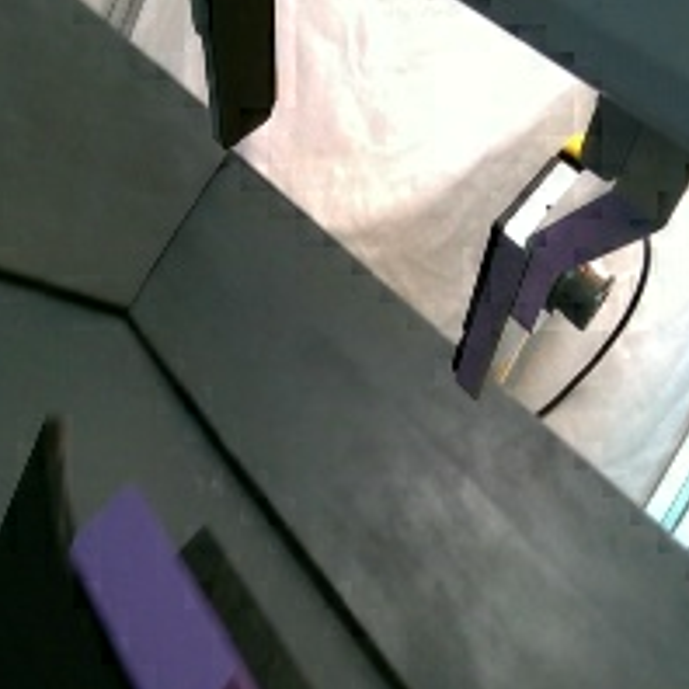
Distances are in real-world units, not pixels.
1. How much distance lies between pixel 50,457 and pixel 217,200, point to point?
Approximately 45 cm
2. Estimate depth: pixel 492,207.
Approximately 57 cm
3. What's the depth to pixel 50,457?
Approximately 16 cm
